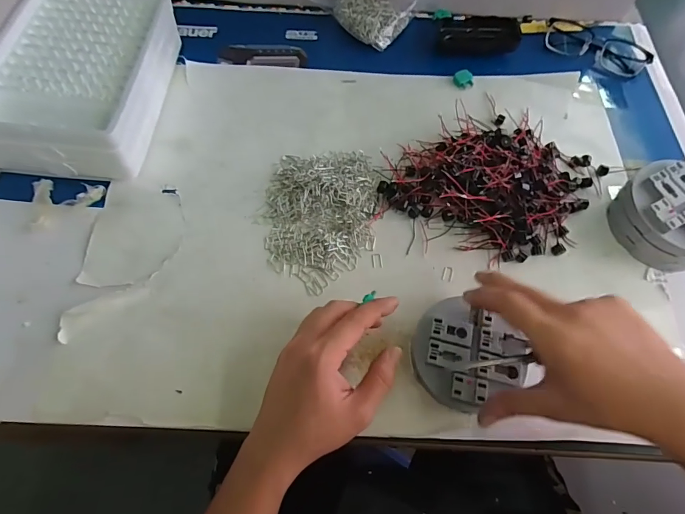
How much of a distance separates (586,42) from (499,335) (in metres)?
0.462

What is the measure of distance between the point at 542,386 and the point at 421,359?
0.101 m

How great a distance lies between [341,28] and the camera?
568 millimetres

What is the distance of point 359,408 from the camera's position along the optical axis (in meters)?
0.310

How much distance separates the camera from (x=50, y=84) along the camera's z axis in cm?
41.5

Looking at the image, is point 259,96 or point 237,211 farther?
point 259,96

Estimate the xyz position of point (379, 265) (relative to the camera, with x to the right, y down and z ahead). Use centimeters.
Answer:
(3.9, 0.9, 41.7)

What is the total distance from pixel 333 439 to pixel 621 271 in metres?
0.342

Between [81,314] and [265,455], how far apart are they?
0.222 m

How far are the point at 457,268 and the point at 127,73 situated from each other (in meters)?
0.414

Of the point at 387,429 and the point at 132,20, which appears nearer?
the point at 387,429

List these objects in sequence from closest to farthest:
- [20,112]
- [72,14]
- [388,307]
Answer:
[388,307], [20,112], [72,14]

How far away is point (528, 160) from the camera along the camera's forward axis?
448 mm

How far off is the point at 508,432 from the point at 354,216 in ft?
0.817

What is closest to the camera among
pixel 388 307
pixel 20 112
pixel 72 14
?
pixel 388 307

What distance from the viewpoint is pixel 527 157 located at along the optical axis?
449mm

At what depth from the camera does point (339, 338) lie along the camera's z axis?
0.311 meters

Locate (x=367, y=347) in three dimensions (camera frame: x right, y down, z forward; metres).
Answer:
(0.024, 0.087, 0.384)

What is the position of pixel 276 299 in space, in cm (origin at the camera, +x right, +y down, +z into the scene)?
(-6.7, 4.3, 39.8)

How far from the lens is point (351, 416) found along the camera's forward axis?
30.6cm

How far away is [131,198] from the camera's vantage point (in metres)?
0.434

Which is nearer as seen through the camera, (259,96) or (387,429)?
(387,429)

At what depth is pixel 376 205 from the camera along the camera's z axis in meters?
0.442
